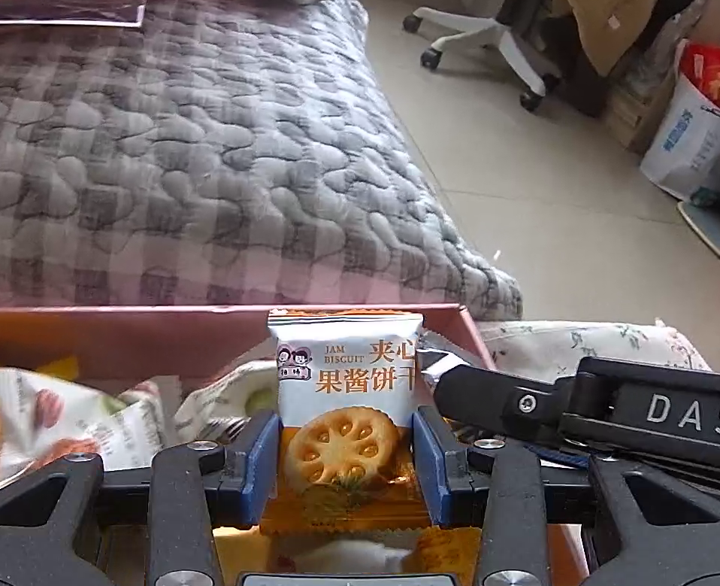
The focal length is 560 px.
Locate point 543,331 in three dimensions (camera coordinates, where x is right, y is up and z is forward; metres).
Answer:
(0.114, -0.024, 0.336)

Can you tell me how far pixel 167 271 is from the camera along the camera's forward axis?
238mm

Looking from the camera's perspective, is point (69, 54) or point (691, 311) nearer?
point (69, 54)

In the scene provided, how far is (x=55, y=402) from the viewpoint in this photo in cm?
16.2

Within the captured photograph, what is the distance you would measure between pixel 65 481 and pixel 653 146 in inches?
69.56

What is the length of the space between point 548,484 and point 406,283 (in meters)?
0.195

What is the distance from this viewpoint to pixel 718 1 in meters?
1.240

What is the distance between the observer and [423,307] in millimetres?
255

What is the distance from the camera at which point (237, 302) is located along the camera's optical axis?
0.827ft

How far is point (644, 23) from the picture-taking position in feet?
4.512

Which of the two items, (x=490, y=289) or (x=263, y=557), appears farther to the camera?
(x=490, y=289)

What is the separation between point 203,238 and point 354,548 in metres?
0.147

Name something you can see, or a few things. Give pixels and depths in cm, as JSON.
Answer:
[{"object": "jam biscuit packet", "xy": [346, 405], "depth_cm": 15.6}]

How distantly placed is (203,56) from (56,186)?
0.140 metres

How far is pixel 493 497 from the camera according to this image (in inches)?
3.30

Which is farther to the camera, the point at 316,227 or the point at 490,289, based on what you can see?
the point at 490,289

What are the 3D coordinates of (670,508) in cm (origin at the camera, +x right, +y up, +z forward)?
(5.1, -3.6, 7.8)

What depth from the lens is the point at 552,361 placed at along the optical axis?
32.6cm
